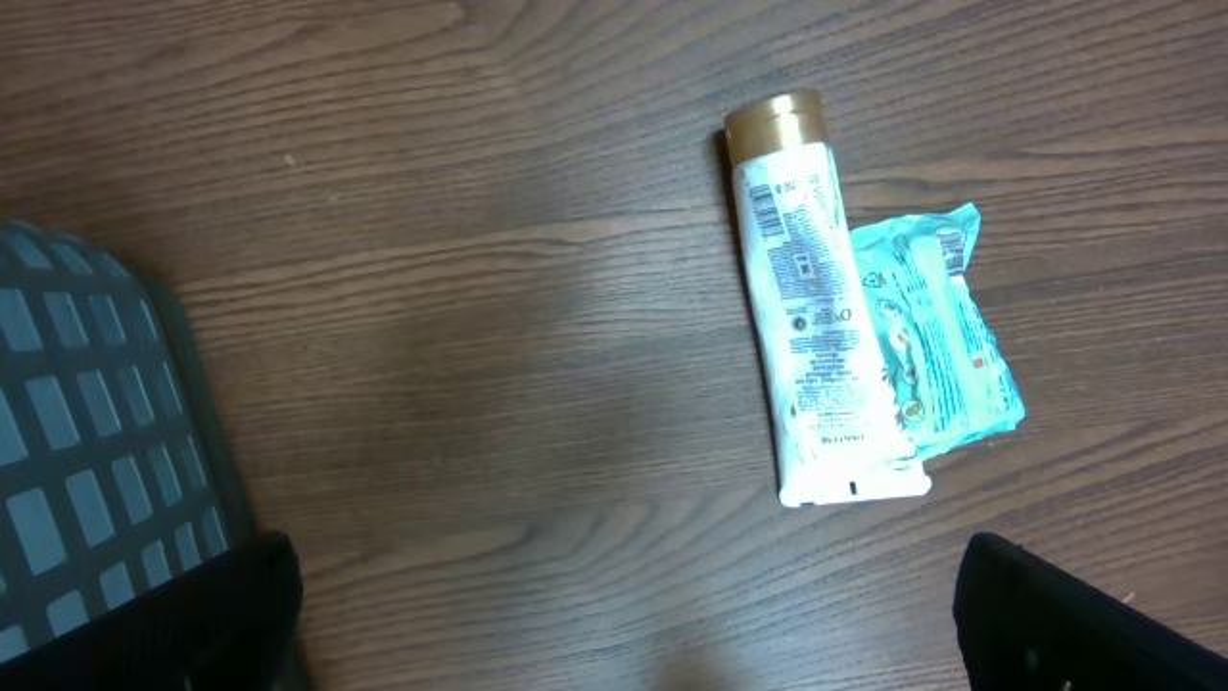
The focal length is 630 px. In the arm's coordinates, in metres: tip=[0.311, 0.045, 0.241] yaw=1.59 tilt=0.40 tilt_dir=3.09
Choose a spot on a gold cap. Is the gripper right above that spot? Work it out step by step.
Gold cap: at (778, 123)
Spot straight below the gripper: (602, 383)
Offset right in the image ≈ 0.081 m
Offset up in the image ≈ 0.128 m
Image right, in the arm's axes = (cos(yaw), sin(yaw)) = (cos(1.59), sin(1.59)) = (-0.019, 1.000)
Image up, in the arm's axes = (-sin(yaw), cos(yaw)) = (-1.000, -0.019)
Move = offset right × image right + offset up × image up = 0.081 × (-0.019, 1.000) + 0.128 × (-1.000, -0.019) = (-0.130, 0.079) m
Goal = tip + move = (0.311, 0.045) + (-0.130, 0.079) = (0.181, 0.124) m
Distance to move = √((-0.130)² + 0.079²) = 0.152 m
Lined up (within 0.02 m)? 0.152 ≥ 0.02, so no
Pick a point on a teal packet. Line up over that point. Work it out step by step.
Teal packet: at (948, 373)
Spot straight below the gripper: (602, 383)
Offset right in the image ≈ 0.177 m
Offset up in the image ≈ 0.010 m
Image right, in the arm's axes = (cos(yaw), sin(yaw)) = (cos(1.59), sin(1.59)) = (-0.019, 1.000)
Image up, in the arm's axes = (-sin(yaw), cos(yaw)) = (-1.000, -0.019)
Move = offset right × image right + offset up × image up = 0.177 × (-0.019, 1.000) + 0.010 × (-1.000, -0.019) = (-0.013, 0.177) m
Goal = tip + move = (0.311, 0.045) + (-0.013, 0.177) = (0.298, 0.222) m
Distance to move = √((-0.013)² + 0.177²) = 0.177 m
Lined up before the move (within 0.02 m)? 0.177 ≥ 0.02, so no
